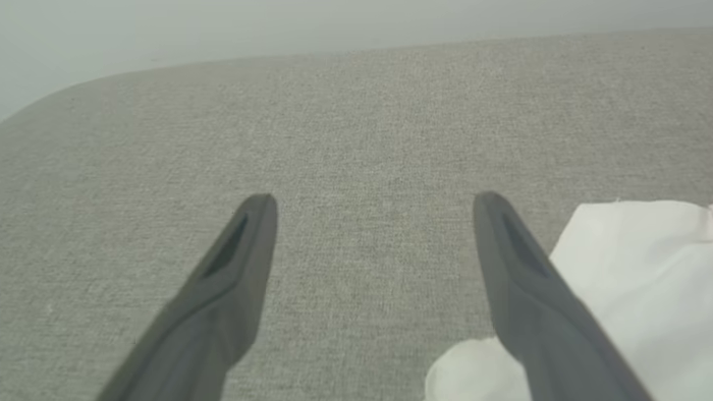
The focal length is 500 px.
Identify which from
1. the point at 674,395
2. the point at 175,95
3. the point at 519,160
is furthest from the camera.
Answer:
the point at 175,95

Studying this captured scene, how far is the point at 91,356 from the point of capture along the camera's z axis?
0.638 feet

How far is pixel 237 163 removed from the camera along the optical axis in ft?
0.90

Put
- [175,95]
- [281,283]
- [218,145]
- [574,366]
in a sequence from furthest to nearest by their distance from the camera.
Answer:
[175,95], [218,145], [281,283], [574,366]

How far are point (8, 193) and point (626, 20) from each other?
546 millimetres

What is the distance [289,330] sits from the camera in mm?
186

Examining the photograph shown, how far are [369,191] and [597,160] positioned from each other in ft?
0.35

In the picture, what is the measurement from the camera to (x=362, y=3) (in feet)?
1.70

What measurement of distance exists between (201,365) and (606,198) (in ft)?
0.60

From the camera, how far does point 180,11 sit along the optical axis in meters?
0.56

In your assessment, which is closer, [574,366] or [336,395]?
[574,366]

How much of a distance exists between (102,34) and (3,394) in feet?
1.69

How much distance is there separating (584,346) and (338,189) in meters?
0.18

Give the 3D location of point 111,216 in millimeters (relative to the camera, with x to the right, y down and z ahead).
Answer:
(-122, 8, 257)

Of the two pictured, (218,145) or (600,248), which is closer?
(600,248)

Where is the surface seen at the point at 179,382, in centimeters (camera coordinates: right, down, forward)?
(-2.5, 2.5, 7.3)

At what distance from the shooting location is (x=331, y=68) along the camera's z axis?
0.36 meters

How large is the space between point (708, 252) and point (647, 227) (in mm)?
21

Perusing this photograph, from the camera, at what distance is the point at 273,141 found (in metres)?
0.28

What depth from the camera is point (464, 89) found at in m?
0.30

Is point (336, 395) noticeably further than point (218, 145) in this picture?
No

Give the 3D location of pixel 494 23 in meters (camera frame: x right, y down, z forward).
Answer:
(0.145, -0.188, 0.509)

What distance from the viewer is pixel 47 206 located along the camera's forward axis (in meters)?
0.28
